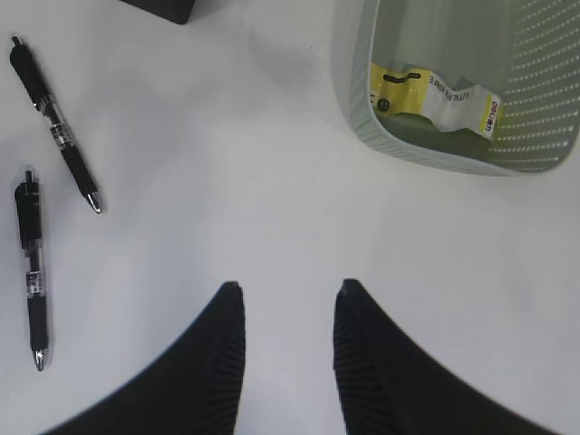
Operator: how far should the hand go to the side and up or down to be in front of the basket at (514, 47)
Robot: 20.1 cm right and 3.3 cm up in the end effector's frame.
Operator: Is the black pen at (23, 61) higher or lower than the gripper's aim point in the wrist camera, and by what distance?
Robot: It's 2.9 cm up.
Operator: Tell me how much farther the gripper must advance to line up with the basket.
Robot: Close to 30.2 cm.
